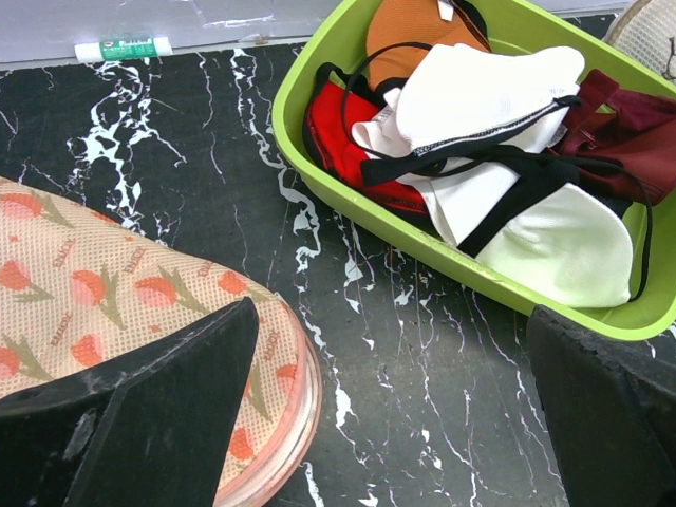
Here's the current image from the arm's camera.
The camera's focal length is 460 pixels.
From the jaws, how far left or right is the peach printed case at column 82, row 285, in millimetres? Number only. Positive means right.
-214
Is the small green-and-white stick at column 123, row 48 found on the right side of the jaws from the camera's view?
no
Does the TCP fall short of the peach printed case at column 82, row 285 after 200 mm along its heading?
no
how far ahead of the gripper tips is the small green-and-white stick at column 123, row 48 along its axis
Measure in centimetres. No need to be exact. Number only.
34
